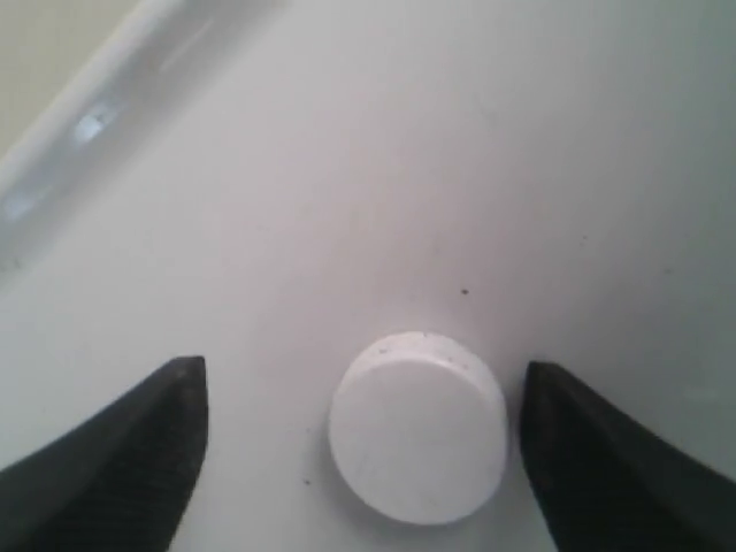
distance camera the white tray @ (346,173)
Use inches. It's 5.2 in away.
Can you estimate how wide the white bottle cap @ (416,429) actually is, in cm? 4.0 cm
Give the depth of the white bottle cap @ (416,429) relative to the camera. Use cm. I'd estimate 12.7 cm.
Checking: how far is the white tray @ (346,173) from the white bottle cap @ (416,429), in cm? About 6.1 cm, straight-line.
